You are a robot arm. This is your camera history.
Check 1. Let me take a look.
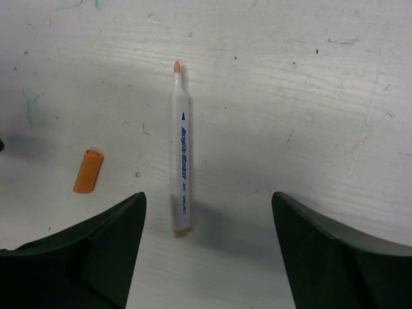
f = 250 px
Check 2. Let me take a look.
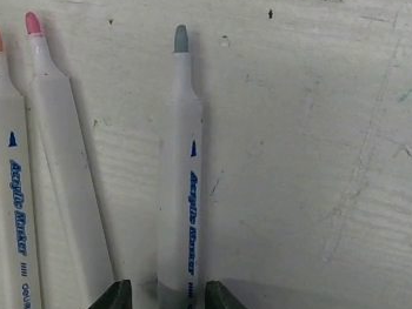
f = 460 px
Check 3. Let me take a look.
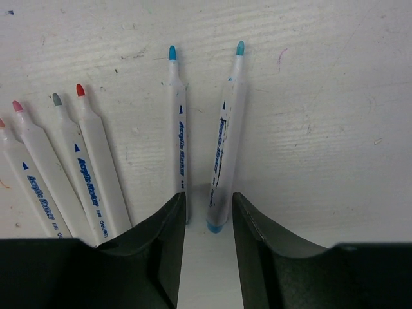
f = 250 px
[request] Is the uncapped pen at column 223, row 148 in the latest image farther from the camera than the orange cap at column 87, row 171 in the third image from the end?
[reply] no
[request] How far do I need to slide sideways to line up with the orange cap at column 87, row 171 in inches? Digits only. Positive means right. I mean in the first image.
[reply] -3
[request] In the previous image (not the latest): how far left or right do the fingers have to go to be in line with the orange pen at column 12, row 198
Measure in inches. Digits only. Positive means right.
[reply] -2
